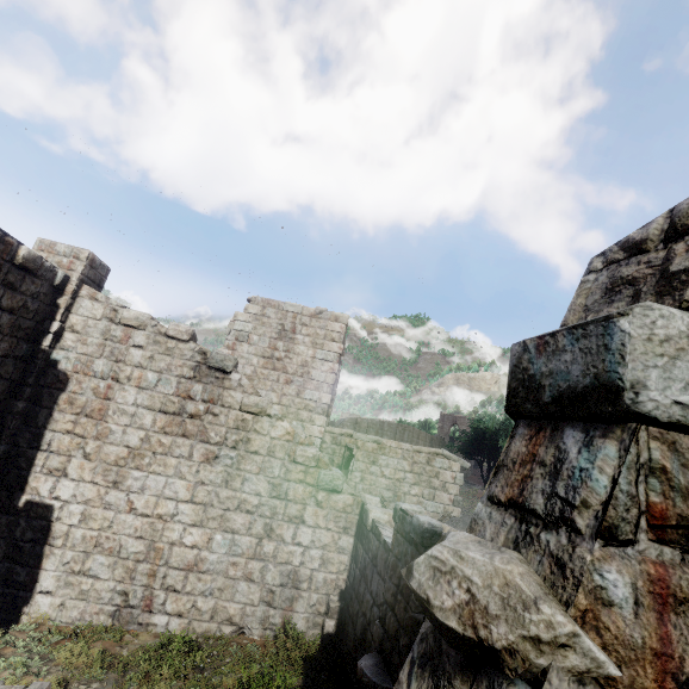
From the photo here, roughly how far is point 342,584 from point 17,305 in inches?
393

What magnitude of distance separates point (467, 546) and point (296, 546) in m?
9.20

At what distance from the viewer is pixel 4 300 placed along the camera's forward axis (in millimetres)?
8017

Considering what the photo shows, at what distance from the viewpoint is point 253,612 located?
9.16 m

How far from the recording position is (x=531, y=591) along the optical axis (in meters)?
1.33

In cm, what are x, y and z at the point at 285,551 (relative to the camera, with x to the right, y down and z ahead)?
(-146, 513, 956)

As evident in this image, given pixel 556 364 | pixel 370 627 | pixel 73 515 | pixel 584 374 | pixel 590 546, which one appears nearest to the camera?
pixel 590 546

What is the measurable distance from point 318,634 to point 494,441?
4864cm

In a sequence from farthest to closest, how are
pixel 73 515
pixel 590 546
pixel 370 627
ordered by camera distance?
pixel 73 515
pixel 370 627
pixel 590 546

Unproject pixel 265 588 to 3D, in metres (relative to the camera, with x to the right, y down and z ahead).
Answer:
(-1.90, 5.87, 9.30)

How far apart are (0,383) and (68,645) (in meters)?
5.56

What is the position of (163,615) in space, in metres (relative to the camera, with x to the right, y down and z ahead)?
(-4.11, 6.17, 8.82)

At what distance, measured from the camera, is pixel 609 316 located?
5.36 ft

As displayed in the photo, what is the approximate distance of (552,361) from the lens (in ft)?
6.26

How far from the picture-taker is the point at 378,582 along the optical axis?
24.5ft

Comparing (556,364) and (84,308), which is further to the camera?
(84,308)

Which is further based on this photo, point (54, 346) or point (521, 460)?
point (54, 346)

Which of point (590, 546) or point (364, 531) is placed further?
point (364, 531)

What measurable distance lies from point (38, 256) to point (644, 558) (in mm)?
10955

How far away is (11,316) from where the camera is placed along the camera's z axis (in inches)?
328

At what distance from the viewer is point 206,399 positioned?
992 centimetres

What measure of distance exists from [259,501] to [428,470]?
818cm

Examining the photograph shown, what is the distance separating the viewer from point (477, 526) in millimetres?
1919
